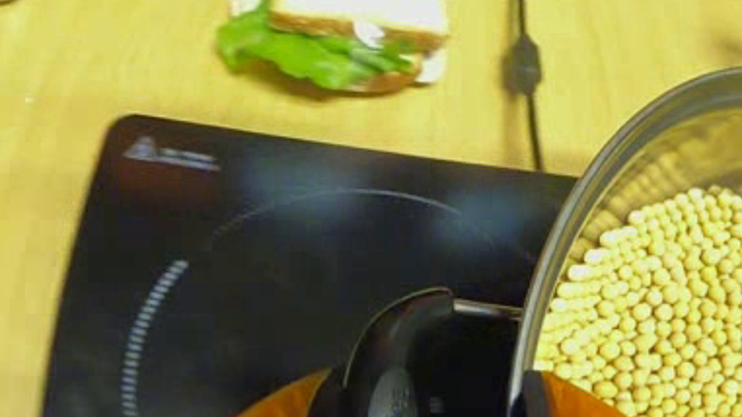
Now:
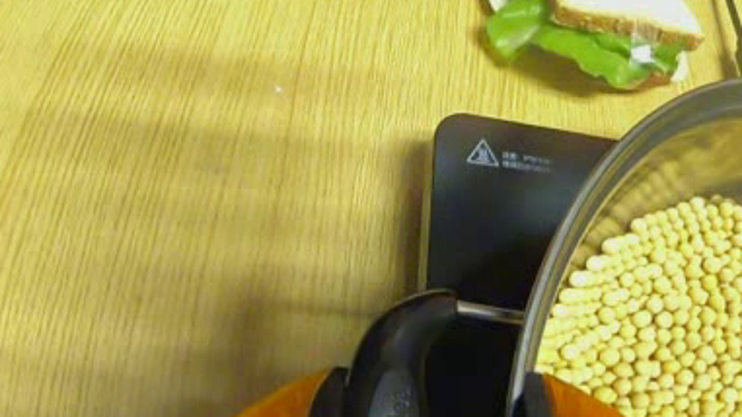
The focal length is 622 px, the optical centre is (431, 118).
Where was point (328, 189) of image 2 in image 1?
[62, 193]
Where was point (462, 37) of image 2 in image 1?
[204, 48]
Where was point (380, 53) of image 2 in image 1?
[125, 68]
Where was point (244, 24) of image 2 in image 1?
[15, 45]
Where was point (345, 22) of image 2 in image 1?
[101, 41]
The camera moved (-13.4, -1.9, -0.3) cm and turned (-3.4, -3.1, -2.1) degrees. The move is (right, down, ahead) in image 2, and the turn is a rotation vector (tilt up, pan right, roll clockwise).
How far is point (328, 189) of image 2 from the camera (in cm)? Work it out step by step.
Same point in image 1: (62, 193)
Lens distortion: too large to triangulate
Estimated depth ≈ 29.4 cm
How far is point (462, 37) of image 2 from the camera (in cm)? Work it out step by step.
Same point in image 1: (204, 48)
Lens distortion: too large to triangulate
Estimated depth ≈ 37.6 cm
